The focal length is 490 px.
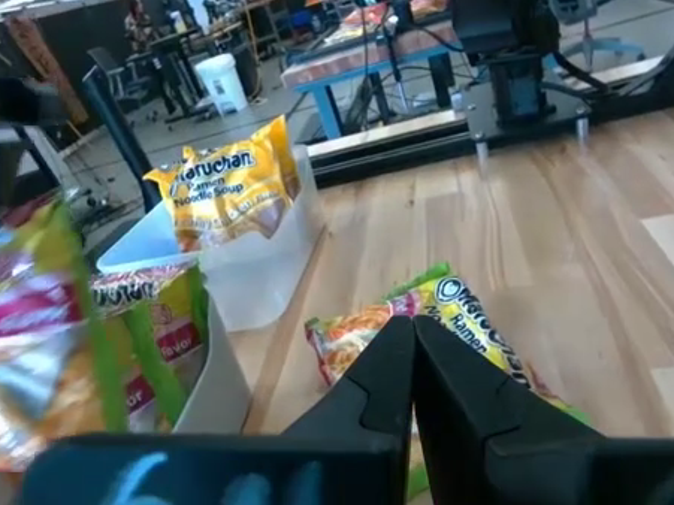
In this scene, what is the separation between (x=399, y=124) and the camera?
70.2cm

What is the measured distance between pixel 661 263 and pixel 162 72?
5.753 metres

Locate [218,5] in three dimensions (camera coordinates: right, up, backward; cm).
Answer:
(-119.6, 252.2, -502.0)

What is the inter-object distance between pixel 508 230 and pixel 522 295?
8.7 cm

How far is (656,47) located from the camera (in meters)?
2.796

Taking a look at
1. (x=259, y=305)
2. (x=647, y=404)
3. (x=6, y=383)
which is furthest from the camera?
(x=259, y=305)

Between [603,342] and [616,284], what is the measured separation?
54 millimetres

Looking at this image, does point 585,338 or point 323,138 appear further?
point 323,138

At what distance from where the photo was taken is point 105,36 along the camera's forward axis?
5.070 m

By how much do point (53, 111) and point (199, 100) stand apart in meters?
5.555

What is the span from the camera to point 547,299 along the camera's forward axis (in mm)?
310

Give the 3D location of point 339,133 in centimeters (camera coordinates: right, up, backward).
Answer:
(1.3, 41.8, -171.1)

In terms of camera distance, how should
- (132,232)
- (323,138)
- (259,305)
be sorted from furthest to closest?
(323,138), (132,232), (259,305)

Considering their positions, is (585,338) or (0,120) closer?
(0,120)

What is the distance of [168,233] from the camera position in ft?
1.574

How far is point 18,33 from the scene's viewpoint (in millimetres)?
4792

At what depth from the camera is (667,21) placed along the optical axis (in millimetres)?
3146

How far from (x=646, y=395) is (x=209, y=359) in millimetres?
232

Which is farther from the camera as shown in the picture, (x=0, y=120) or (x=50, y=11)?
(x=50, y=11)

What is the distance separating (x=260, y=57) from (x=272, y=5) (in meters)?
0.534

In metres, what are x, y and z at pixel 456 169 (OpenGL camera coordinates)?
(0.133, 0.092, -0.529)

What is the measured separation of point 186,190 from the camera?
0.455m

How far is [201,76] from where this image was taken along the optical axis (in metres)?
5.179
